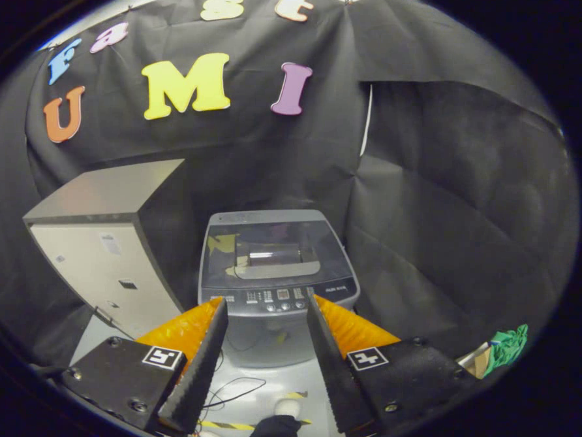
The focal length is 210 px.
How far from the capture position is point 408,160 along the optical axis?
67.1 cm

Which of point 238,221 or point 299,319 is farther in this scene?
point 238,221

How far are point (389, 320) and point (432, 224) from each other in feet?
1.751

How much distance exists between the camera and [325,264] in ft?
1.707

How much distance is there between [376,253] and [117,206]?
3.069 ft

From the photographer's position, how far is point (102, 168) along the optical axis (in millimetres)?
661

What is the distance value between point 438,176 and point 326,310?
69.0 centimetres

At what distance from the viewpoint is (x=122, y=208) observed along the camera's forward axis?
0.790 ft

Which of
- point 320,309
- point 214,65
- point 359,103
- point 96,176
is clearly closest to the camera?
point 320,309

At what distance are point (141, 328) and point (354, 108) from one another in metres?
1.277

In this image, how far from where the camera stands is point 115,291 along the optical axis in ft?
1.068

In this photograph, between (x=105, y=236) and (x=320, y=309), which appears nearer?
(x=320, y=309)

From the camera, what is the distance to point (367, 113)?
2.572 feet

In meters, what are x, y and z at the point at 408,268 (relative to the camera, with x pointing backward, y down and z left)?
(-0.723, 0.223, -0.472)

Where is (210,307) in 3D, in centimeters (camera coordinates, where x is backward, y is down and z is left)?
(-12.8, 7.2, 5.6)

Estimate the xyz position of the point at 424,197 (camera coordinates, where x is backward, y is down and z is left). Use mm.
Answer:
(-638, -85, -481)

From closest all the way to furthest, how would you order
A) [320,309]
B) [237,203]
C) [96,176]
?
[320,309] < [96,176] < [237,203]

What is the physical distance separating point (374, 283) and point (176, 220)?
866 millimetres

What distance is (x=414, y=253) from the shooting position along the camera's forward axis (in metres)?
0.697

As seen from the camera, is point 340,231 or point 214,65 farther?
point 340,231

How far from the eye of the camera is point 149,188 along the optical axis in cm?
31.5

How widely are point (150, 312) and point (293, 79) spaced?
1.030 metres

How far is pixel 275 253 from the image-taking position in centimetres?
54.6
